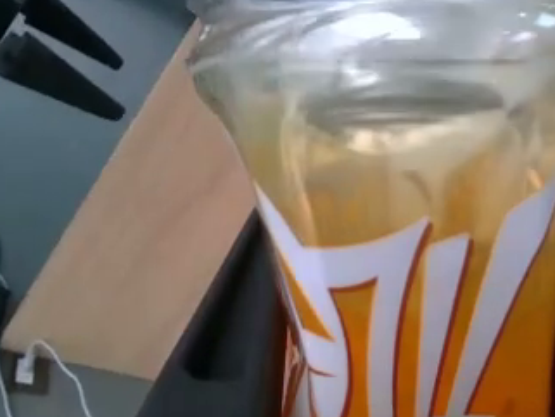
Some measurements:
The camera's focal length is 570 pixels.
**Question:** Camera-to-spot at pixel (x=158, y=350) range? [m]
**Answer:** 1.50 m.

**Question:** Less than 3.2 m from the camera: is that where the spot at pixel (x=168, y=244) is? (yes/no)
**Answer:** Yes.

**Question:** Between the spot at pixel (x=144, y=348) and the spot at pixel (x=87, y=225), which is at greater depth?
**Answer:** The spot at pixel (x=144, y=348).

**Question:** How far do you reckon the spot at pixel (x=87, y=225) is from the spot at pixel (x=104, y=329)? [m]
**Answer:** 0.31 m.

